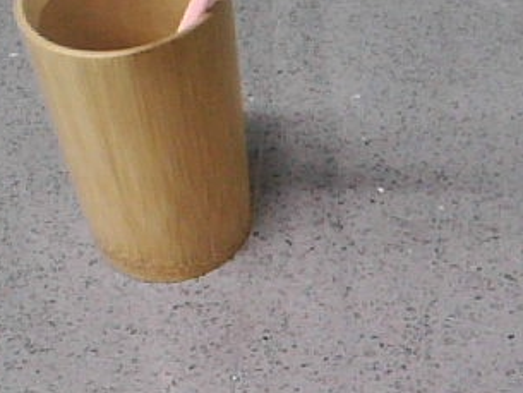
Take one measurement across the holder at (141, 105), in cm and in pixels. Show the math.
Actual size ≈ 7.8 cm
Edges: (47, 100), (243, 99)
Size in pixels = √((243 − 47)² + (100 − 99)²) = 196 px
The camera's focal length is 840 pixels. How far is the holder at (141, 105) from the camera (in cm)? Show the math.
Depth = focal length × actual size / size in pixels = 840 × 7.8 / 196 = 33.4 cm
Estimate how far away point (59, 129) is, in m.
0.341
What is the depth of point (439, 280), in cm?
39.1
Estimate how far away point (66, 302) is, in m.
0.393
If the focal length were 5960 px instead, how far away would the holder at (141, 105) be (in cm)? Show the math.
Depth = focal length × actual size / size in pixels = 5960 × 7.8 / 196 = 237.2 cm
